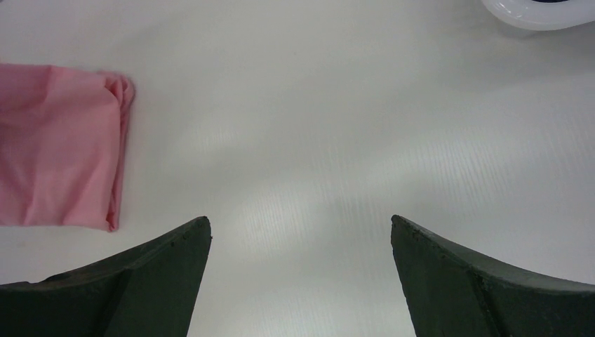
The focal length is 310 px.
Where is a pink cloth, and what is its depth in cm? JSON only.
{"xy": [64, 105], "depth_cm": 41.7}
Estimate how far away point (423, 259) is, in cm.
10.7
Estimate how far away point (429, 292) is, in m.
0.103
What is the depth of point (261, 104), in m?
0.332
